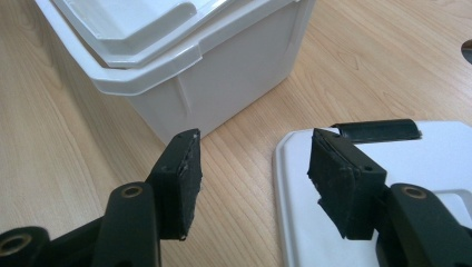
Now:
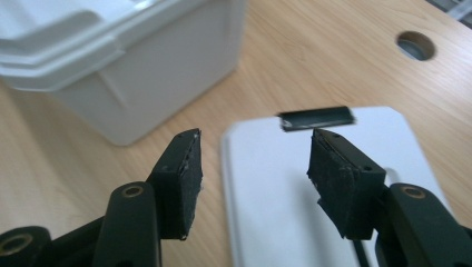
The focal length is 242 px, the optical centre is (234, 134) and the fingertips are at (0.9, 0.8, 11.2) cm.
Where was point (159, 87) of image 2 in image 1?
[220, 93]
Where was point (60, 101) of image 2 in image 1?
[134, 105]
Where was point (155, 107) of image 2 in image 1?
[212, 113]
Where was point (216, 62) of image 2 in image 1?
[273, 70]
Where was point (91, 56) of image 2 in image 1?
[177, 61]
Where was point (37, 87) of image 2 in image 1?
[124, 91]
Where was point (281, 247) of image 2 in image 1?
out of view
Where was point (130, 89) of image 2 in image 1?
[197, 95]
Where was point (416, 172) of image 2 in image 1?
out of view
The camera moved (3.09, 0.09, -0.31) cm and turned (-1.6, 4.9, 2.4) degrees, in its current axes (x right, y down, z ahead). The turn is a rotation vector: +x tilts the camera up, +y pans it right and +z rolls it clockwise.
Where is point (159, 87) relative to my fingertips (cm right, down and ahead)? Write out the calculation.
Match in image 1: (220, 93)
Lens distortion: small
With the camera's turn undone = (220, 93) rotated by (1.6, -4.9, -2.4) degrees = (197, 87)
Disparity in x = 197 - 159 = 38 px
Pixels from centre = 197 - 234 = -37 px
Depth = (focal length * move right - pixels from centre * move ahead) / disparity = (242 * 3.09 - (-37) * (-0.31)) / 38 = (747.78 - 11.47) / 38 = 736.31 / 38 = 19.4 cm
Right of the camera = (x - centre x) * depth / focal length = (159 - 234) * 19.4 / 242 = -6.0 cm
Down from the camera = (y - centre y) * depth / focal length = (87 - 134) * 19.4 / 242 = -3.8 cm
From the fingertips = (right, down, depth) - fingertips = (-6.0, -3.8, 19.4) - (0.9, 0.8, 11.2) = (-6.9, -4.6, 8.2) cm
Would the fingertips close on that exact spot? no
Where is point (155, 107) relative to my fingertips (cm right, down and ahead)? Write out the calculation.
Match in image 1: (212, 113)
Lens distortion: small
With the camera's turn undone = (212, 113) rotated by (1.6, -4.9, -2.4) degrees = (190, 107)
Disparity in x = 190 - 155 = 35 px
Pixels from centre = 190 - 234 = -44 px
Depth = (focal length * move right - pixels from centre * move ahead) / disparity = (242 * 3.09 - (-44) * (-0.31)) / 35 = (747.78 - 13.64) / 35 = 734.14 / 35 = 21.0 cm
Right of the camera = (x - centre x) * depth / focal length = (155 - 234) * 21.0 / 242 = -6.9 cm
Down from the camera = (y - centre y) * depth / focal length = (107 - 134) * 21.0 / 242 = -2.3 cm
From the fingertips = (right, down, depth) - fingertips = (-6.9, -2.3, 21.0) - (0.9, 0.8, 11.2) = (-7.8, -3.1, 9.8) cm
Would the fingertips close on that exact spot? no
